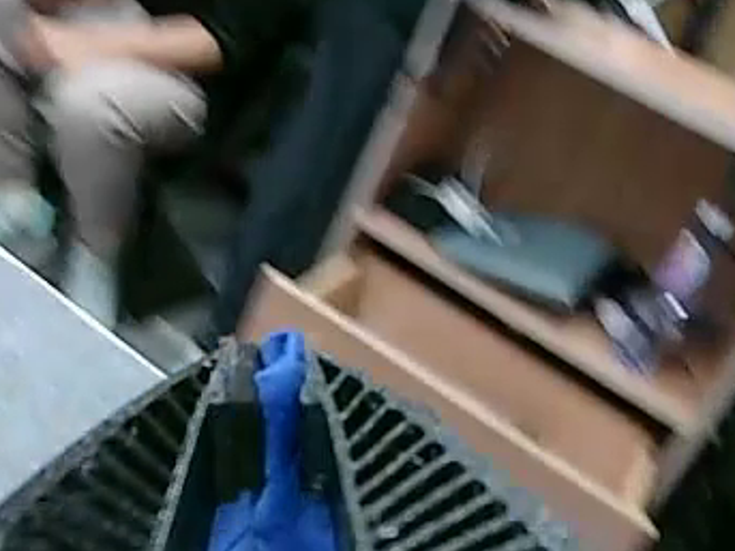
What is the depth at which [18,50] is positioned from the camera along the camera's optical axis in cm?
162.1

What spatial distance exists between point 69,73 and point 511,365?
2.814 ft

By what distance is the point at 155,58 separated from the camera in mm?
1643

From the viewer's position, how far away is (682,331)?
1512 millimetres

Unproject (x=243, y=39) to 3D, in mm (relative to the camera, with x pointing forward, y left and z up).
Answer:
(1697, 220, 418)

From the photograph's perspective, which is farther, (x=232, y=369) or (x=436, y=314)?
(x=436, y=314)

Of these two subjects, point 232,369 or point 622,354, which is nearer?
point 232,369

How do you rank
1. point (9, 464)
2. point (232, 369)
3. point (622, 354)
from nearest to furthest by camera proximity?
1. point (232, 369)
2. point (9, 464)
3. point (622, 354)

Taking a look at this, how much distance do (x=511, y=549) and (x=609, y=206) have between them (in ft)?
4.89

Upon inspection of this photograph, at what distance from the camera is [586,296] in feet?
4.77

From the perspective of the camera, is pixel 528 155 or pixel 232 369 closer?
pixel 232 369

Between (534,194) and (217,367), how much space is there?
148.7 cm

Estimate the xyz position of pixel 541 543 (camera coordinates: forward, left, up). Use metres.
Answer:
(0.096, -0.016, -0.025)

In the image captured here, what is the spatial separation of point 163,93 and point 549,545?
1607 mm

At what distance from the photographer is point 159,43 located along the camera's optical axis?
1.64 m

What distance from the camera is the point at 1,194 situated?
70.87 inches

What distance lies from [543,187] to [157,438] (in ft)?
4.91

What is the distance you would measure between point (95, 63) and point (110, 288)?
412 mm

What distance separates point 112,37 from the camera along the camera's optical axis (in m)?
1.62

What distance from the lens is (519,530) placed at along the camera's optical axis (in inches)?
3.83

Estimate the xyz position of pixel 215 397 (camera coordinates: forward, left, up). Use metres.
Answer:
(0.119, 0.019, -0.015)

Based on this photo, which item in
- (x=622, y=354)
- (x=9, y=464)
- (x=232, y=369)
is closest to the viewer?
(x=232, y=369)

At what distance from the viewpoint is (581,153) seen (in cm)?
152.2
